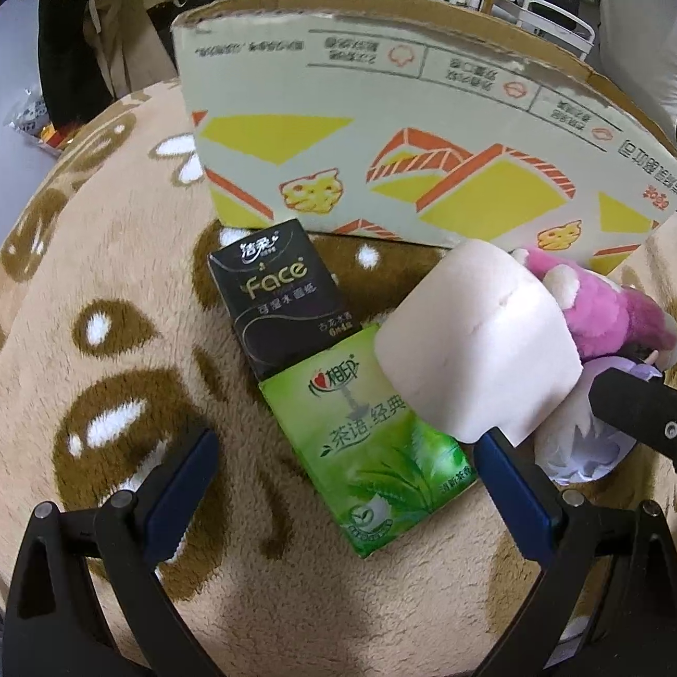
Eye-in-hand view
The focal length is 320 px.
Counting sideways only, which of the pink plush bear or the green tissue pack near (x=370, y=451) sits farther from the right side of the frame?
the green tissue pack
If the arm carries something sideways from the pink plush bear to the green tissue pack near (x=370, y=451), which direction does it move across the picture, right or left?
left
